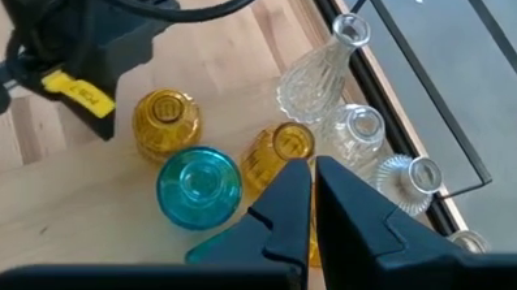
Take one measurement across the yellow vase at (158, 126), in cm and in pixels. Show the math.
Physical size: about 6.0 cm
Opposite edges: (136, 139), (197, 104)
Size in the image = sqrt((197 - 136)^2 + (139 - 104)^2) = 70 px
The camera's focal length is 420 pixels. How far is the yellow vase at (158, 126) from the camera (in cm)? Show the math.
Distance = focal length * physical size / size in the image = 420 * 6.0 / 70 = 36.0 cm
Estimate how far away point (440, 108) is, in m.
0.367
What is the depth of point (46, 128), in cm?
45.7
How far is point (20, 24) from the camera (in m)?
0.267
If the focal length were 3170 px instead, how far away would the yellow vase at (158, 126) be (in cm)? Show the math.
Distance = focal length * physical size / size in the image = 3170 * 6.0 / 70 = 271.7 cm
